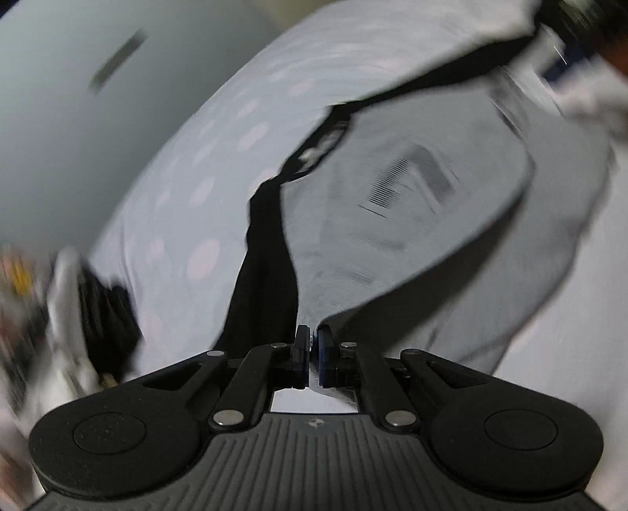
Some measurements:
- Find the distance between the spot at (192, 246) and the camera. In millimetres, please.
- 448 millimetres
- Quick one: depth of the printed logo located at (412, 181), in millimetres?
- 254 millimetres
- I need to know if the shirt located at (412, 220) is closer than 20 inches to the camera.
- Yes
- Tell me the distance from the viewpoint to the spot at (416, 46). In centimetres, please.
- 38.8 centimetres
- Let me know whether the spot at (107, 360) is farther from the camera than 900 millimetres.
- No
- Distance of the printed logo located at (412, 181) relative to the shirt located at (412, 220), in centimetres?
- 4.6 centimetres
